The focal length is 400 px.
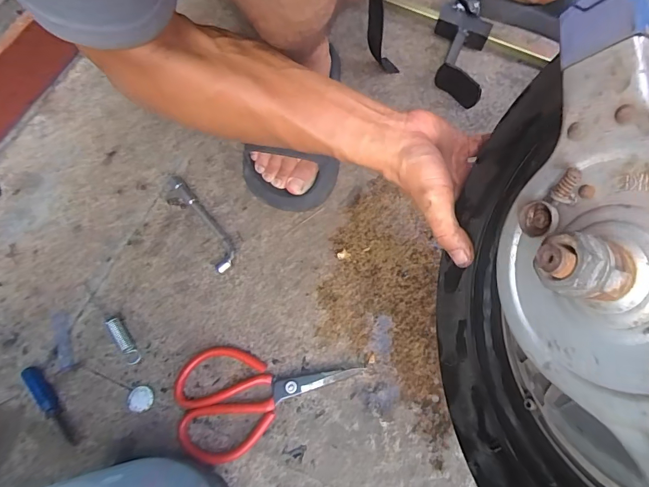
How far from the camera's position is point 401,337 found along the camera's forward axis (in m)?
0.442

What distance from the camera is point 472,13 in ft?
1.803

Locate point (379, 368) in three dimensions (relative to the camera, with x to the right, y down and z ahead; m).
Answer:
(0.061, 0.136, 0.433)

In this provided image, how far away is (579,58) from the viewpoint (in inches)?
6.73

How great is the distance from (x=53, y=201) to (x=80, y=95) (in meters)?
0.154

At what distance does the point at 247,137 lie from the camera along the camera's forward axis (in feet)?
1.106

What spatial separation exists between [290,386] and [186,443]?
113 millimetres

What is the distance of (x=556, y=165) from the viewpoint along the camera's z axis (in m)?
0.179

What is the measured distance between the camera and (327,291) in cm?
46.5

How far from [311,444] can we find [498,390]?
0.723 ft

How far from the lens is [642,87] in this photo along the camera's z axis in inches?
5.87

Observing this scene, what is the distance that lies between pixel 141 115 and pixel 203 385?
36.2cm

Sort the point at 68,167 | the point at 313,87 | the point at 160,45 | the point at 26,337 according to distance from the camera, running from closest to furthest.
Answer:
the point at 160,45
the point at 313,87
the point at 26,337
the point at 68,167

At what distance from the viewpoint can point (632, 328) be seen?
5.84 inches

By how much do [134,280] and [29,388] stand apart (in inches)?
5.50

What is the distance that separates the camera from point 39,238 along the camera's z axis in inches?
19.68

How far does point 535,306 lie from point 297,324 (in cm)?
30.1

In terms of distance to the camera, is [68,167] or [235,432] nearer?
[235,432]

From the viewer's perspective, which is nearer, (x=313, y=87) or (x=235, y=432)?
(x=313, y=87)

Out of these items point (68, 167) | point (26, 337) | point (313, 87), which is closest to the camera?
point (313, 87)

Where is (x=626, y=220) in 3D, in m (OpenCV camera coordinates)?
(0.120, -0.009, 0.151)

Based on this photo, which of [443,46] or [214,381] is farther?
[443,46]

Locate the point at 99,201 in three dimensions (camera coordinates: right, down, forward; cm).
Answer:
(-27.0, -5.1, 51.0)
